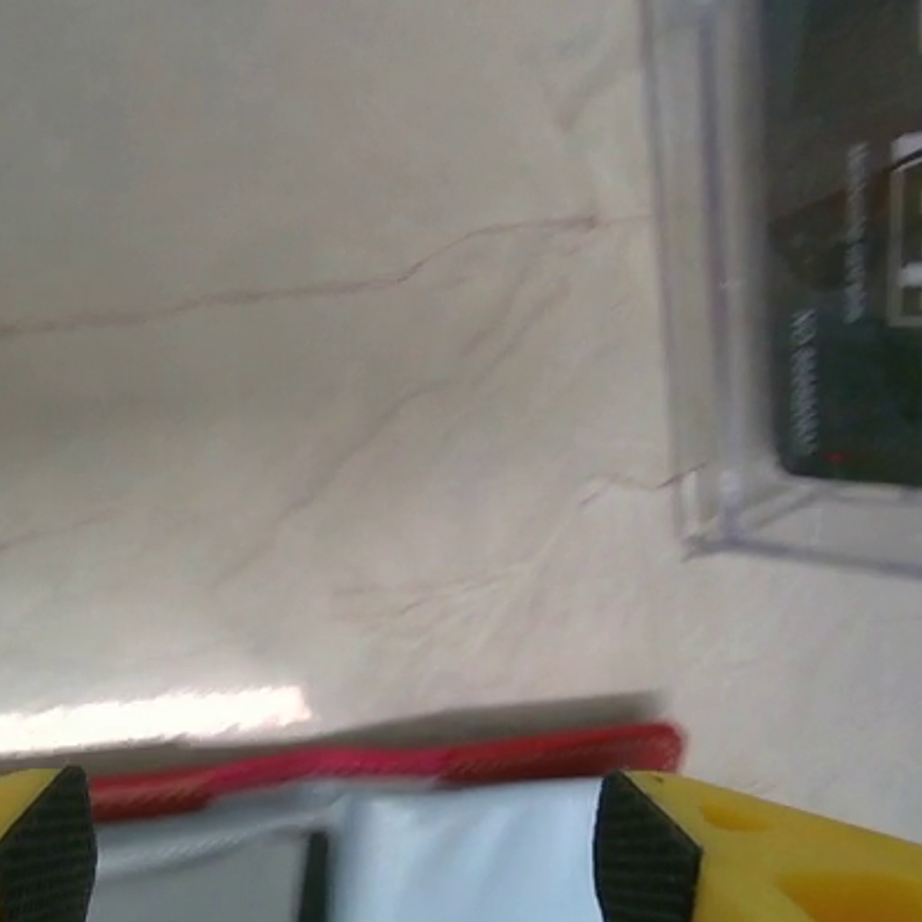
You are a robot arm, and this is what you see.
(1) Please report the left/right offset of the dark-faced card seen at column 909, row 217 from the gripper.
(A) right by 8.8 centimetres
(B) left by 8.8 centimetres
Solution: A
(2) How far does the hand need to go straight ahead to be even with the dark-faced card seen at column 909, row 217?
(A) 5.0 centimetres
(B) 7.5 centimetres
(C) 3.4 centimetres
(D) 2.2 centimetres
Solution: B
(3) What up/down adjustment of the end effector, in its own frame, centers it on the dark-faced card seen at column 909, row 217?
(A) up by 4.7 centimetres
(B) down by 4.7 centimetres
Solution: A
